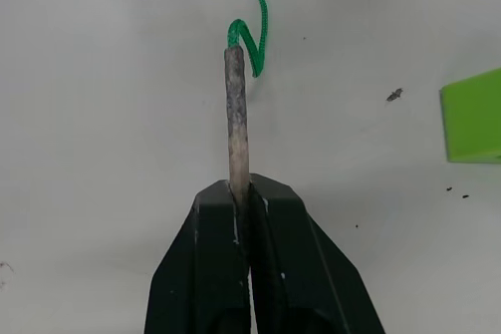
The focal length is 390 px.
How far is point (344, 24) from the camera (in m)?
0.154
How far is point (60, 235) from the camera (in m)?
0.136
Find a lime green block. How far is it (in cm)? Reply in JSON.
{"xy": [481, 105], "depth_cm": 13.4}
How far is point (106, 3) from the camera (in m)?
0.158
